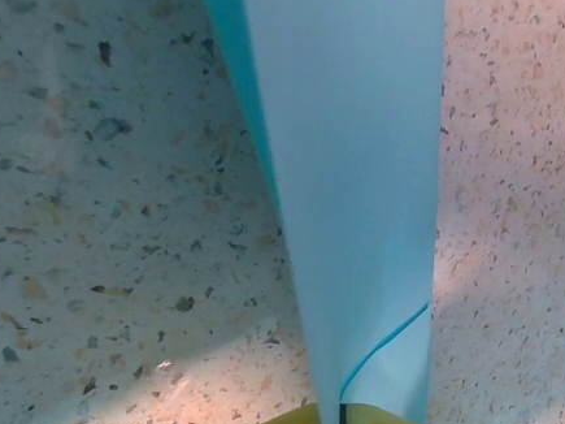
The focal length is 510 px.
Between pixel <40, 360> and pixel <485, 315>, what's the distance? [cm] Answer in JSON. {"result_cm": 13.0}
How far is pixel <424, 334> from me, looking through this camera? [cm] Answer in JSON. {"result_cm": 14.5}
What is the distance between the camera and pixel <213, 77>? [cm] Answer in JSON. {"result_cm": 9.6}
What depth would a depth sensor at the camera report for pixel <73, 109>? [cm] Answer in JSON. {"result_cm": 8.6}
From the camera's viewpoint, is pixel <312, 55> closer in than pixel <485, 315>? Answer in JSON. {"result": true}
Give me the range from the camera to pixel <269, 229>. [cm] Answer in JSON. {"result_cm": 11.0}
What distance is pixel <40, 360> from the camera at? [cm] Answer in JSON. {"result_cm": 9.2}
